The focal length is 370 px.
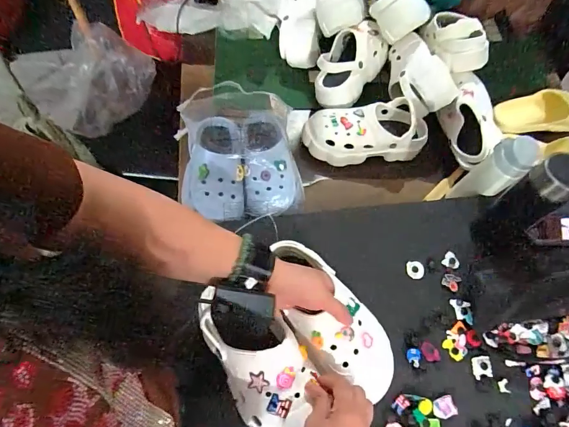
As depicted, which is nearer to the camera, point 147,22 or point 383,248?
point 383,248

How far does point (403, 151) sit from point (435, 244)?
245 mm

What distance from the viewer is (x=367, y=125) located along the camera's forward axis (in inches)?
30.47

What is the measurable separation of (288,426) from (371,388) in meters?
0.119

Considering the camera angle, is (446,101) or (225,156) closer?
(225,156)

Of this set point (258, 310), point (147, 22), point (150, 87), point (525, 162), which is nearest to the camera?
point (258, 310)

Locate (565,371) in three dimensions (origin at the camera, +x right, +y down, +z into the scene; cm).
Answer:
(42.0, 23.6, 53.8)

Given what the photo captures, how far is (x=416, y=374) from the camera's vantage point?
54.4 centimetres

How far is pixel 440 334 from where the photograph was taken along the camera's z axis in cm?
57.3

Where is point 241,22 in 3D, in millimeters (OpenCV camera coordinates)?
(-100, -450, 892)

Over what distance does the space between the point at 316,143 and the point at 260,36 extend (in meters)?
0.321

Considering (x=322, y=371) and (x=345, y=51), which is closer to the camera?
(x=322, y=371)

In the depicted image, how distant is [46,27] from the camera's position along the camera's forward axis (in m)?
1.188

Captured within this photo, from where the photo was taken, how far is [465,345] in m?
0.561

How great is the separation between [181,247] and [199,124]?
435 millimetres

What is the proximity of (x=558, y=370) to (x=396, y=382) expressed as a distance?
0.247m

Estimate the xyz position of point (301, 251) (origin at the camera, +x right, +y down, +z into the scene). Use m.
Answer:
(0.026, 0.057, 0.547)

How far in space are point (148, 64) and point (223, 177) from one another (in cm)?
65.5

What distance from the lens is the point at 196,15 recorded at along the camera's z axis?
3.053 feet

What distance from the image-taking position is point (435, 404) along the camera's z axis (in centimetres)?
52.3

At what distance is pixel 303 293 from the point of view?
45.9 centimetres

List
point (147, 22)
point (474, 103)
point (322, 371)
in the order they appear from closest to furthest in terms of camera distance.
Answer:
point (322, 371)
point (474, 103)
point (147, 22)

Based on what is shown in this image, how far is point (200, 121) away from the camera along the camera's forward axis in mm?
772
